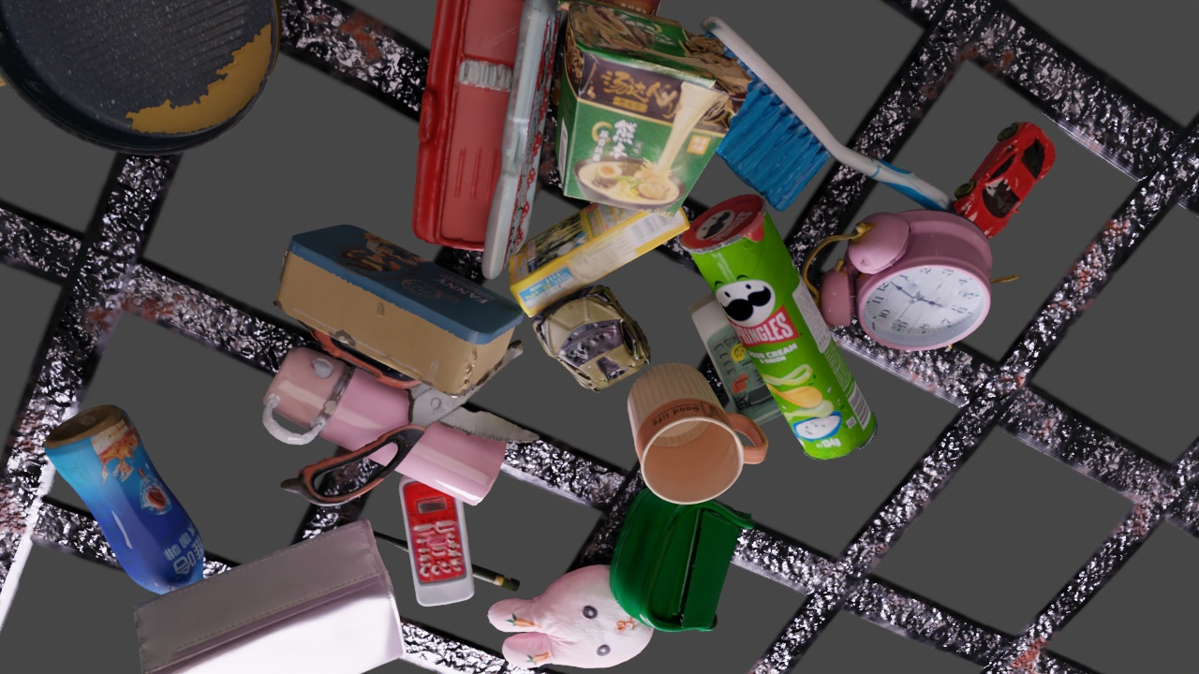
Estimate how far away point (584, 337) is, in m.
0.670
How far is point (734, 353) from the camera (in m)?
0.752
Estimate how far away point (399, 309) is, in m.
0.614
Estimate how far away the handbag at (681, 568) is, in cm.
80.3
